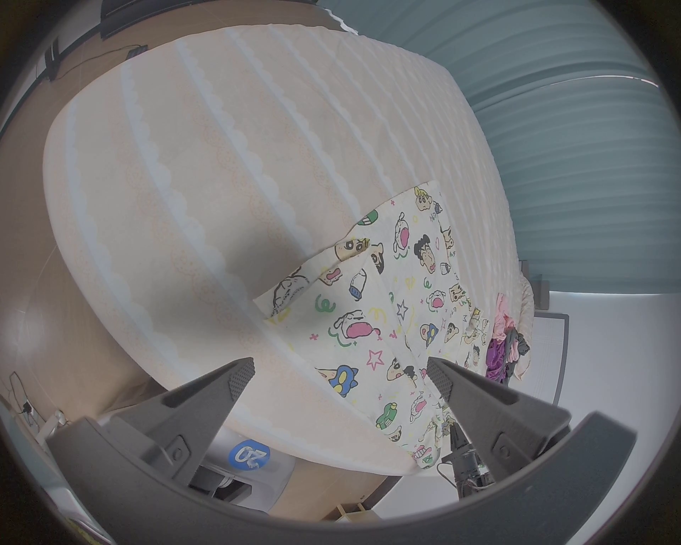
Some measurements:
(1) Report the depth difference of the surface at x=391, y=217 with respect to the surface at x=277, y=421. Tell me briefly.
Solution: It's 3.3 in farther away.
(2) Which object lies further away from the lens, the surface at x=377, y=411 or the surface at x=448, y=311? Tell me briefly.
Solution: The surface at x=448, y=311 is farther.
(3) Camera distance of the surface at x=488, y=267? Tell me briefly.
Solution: The camera is 19.6 in from the surface at x=488, y=267.
